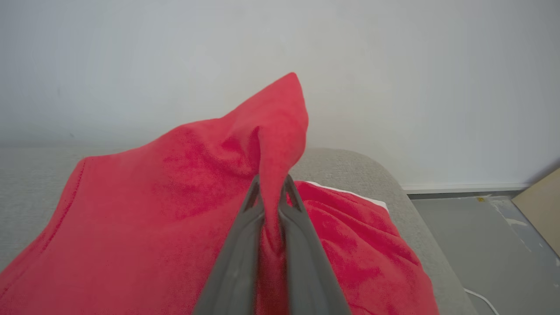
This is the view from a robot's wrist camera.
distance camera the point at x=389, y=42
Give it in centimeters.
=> 33.2
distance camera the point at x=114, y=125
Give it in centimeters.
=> 39.5
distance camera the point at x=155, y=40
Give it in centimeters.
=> 30.3
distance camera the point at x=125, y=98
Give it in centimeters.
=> 36.1
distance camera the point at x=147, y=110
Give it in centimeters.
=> 38.0
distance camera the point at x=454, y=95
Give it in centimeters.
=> 40.6
